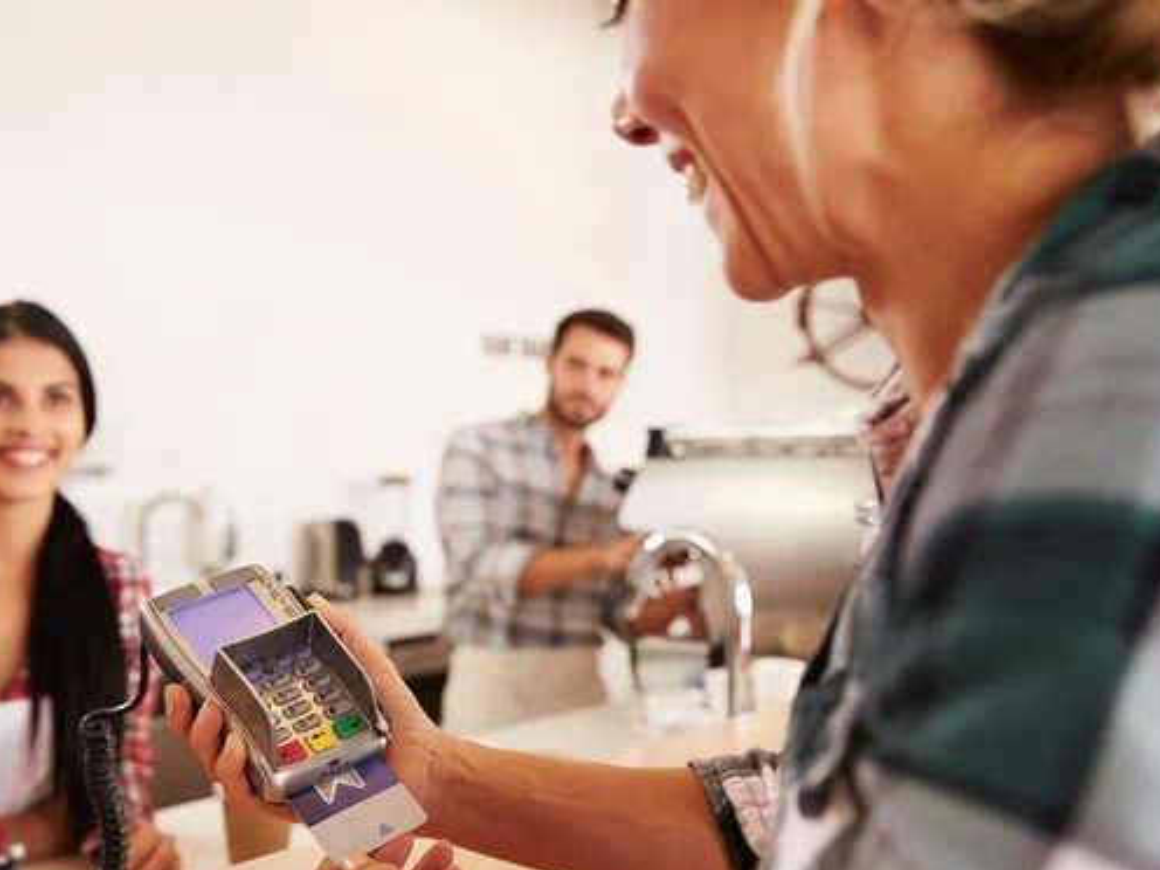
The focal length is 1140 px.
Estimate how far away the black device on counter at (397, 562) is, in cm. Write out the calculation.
Edge pixels: (394, 537), (394, 594)
Physical size ≈ 20.6 cm
Size in the image = 594 - 537 = 57 px
Depth = focal length · physical size / size in the image = 1140 · 20.6 / 57 = 412.0 cm
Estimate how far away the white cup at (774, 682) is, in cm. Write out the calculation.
Edge pixels: (750, 666), (805, 666)
Physical size ≈ 8.9 cm
Size in the image = 805 - 750 = 55 px
Depth = focal length · physical size / size in the image = 1140 · 8.9 / 55 = 184.5 cm
